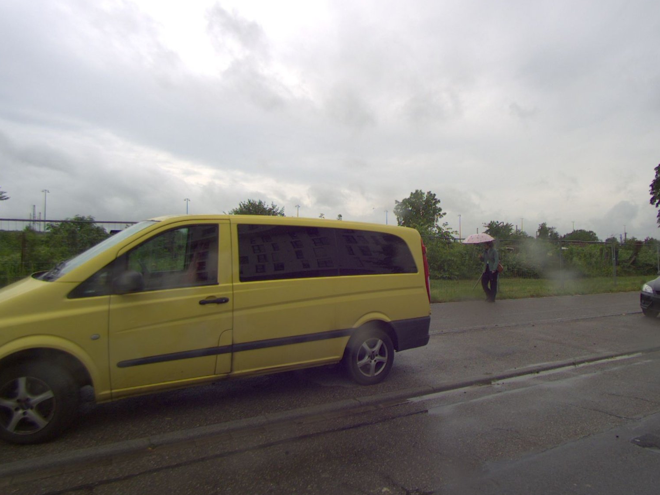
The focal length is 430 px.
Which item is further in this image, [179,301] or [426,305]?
[426,305]

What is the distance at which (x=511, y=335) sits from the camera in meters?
7.75

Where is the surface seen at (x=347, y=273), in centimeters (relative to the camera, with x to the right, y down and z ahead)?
(21, 28, 491)

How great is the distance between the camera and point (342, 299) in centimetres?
481

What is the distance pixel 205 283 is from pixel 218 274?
15 cm

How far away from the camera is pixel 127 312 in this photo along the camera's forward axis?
3.81 metres

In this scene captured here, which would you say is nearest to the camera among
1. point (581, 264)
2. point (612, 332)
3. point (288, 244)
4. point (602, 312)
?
point (288, 244)

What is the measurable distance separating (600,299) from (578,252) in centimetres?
2010

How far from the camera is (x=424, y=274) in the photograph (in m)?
5.42

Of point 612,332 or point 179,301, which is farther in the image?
point 612,332

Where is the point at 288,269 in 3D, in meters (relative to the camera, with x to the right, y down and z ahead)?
(-0.43, 0.22, 4.55)

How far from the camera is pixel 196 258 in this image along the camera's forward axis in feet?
16.6

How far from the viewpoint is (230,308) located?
13.8 feet

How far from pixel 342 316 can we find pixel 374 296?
469 mm

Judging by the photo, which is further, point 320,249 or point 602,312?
point 602,312

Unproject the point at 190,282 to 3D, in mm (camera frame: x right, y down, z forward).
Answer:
(-1365, 329, 4333)

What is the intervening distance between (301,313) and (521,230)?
55.3m

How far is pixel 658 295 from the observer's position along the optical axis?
9.57m

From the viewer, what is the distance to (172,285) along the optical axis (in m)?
4.01

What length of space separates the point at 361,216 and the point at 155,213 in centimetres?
218

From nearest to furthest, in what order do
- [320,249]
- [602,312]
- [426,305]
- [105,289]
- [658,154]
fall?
[105,289] → [320,249] → [426,305] → [602,312] → [658,154]

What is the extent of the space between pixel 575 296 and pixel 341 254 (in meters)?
12.1

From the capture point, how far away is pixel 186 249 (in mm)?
4632
